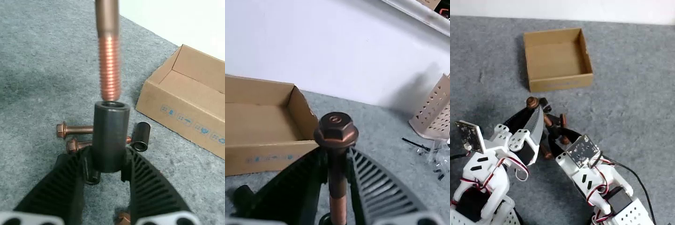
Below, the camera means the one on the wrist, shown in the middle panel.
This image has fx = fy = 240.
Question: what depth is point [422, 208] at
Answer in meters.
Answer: 0.083 m

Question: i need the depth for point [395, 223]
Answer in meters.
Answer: 0.075 m

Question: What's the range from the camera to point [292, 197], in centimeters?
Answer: 9.3 cm

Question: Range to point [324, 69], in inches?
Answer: 21.0 in

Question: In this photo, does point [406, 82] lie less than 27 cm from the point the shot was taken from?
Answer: no

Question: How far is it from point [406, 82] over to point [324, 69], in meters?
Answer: 0.245 m

